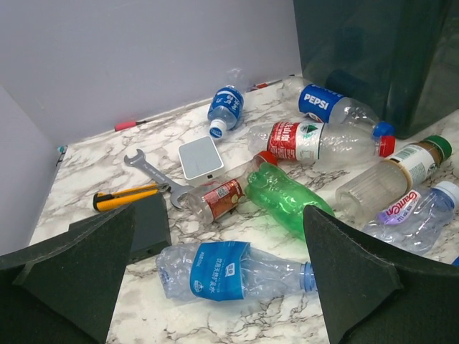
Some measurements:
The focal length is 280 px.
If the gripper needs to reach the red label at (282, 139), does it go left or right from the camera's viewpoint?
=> right
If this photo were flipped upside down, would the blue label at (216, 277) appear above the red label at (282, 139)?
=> yes
